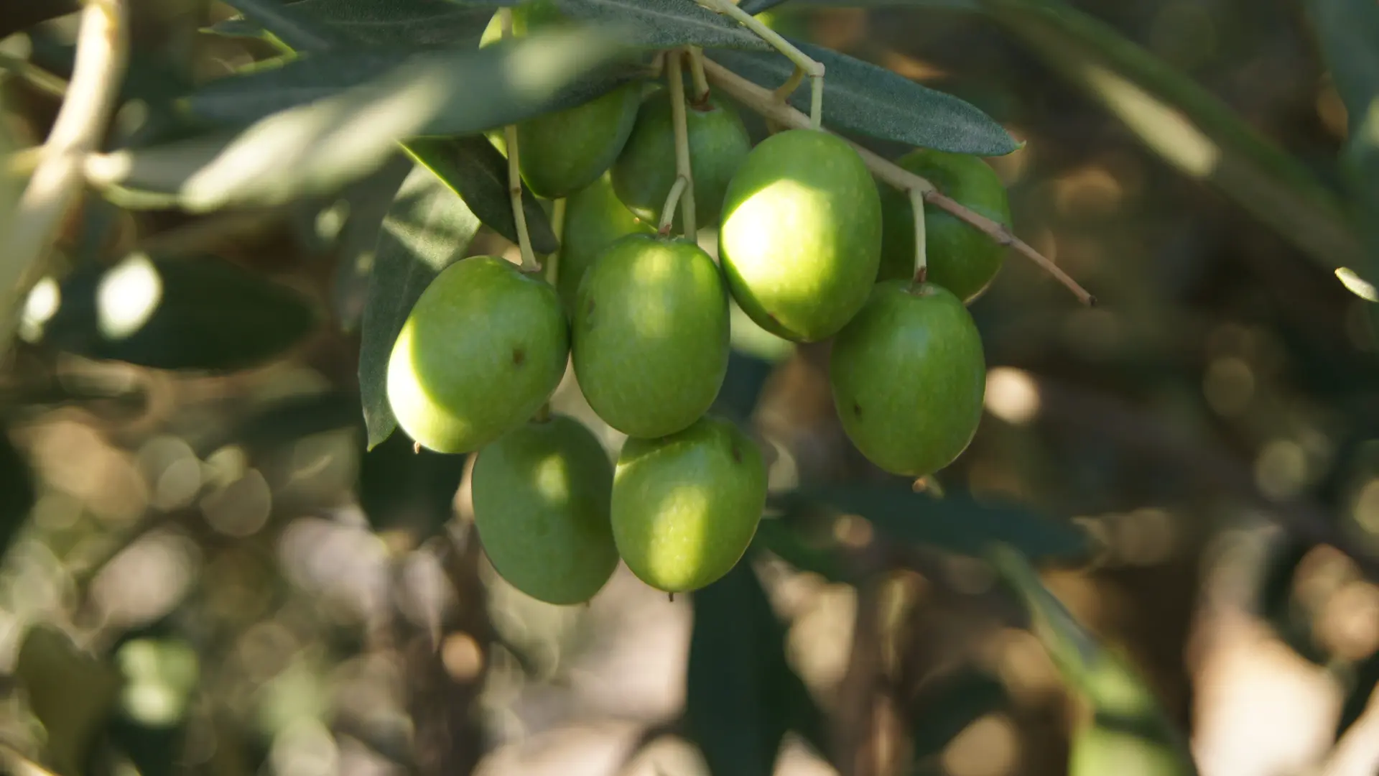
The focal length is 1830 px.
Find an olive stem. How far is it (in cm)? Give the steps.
Position in the image: (888, 172)
Endpoints: (704, 64), (1095, 299)
Apparent size = √((1095 - 704)² + (299 - 64)²) = 456 px
Actual size ≈ 5.6 cm
Distance from the camera = focal length · actual size / apparent size = 1830 · 5.6 / 456 = 22.5 cm
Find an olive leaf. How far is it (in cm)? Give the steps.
Position in the image: (362, 124)
Endpoints: (97, 182), (622, 46)
Apparent size = √((622 - 97)² + (182 - 46)²) = 542 px
Actual size ≈ 5.2 cm
Distance from the camera = focal length · actual size / apparent size = 1830 · 5.2 / 542 = 17.6 cm
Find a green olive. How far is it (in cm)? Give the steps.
Position in the image: (651, 335)
Endpoints: (644, 435), (656, 236)
Apparent size = √((656 - 644)² + (435 - 236)²) = 199 px
Actual size ≈ 2.2 cm
Distance from the camera = focal length · actual size / apparent size = 1830 · 2.2 / 199 = 20.2 cm
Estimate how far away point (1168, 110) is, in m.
0.254
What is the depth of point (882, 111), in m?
0.226
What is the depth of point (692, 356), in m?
0.202
